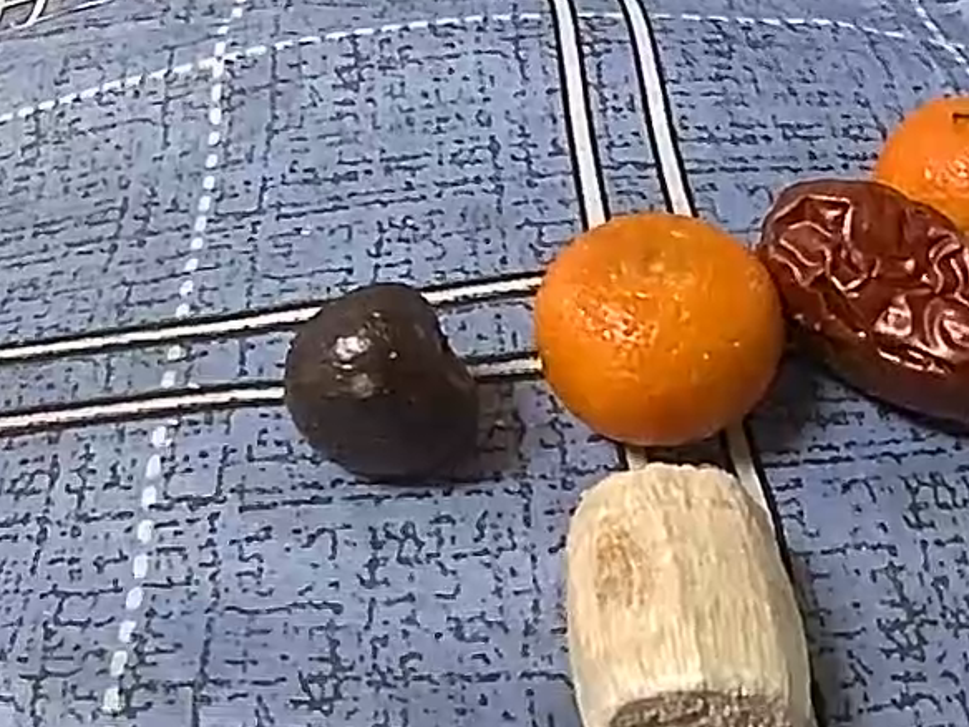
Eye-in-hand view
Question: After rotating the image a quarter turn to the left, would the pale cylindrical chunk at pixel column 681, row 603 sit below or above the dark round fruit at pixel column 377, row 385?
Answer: above

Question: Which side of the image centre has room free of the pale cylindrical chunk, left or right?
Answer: left

